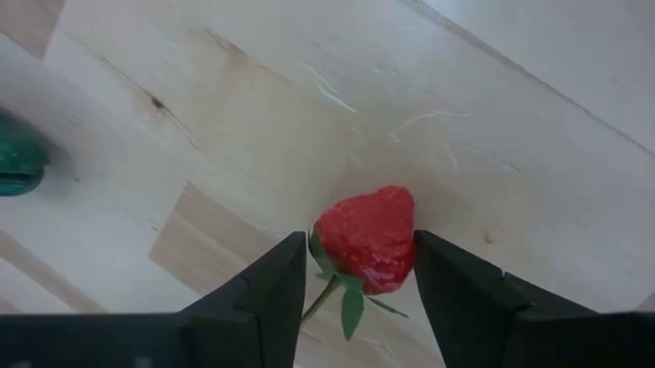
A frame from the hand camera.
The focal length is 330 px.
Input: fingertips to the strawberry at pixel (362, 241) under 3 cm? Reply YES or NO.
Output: YES
